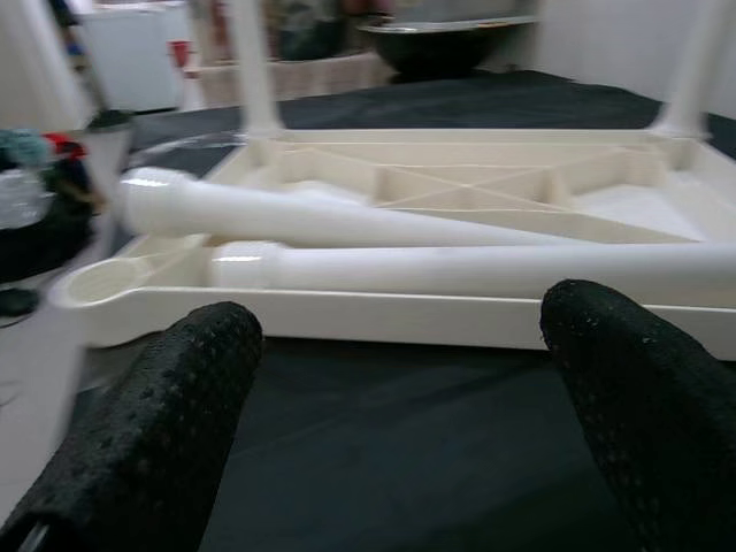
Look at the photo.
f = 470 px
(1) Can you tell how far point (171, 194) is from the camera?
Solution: 0.309 meters
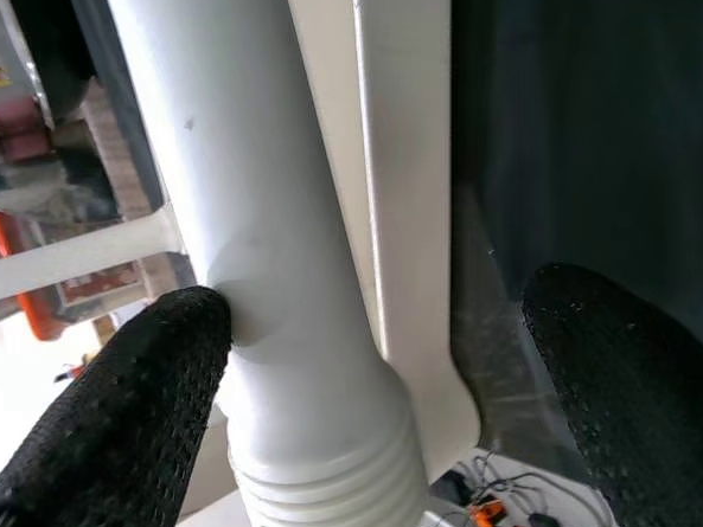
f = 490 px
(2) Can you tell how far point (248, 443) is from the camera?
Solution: 0.106 meters
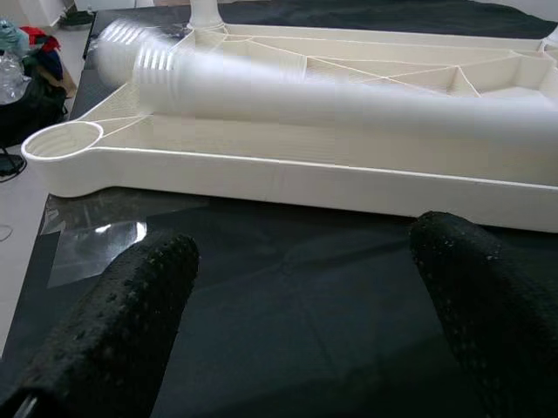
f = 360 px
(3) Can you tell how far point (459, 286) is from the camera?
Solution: 0.077 meters
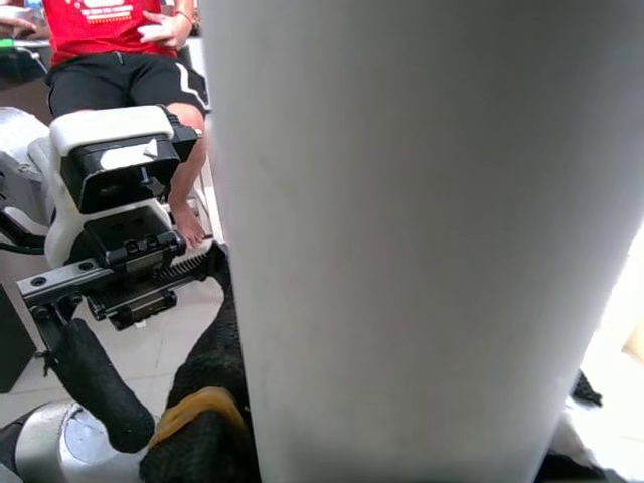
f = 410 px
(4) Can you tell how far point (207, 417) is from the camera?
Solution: 0.063 meters
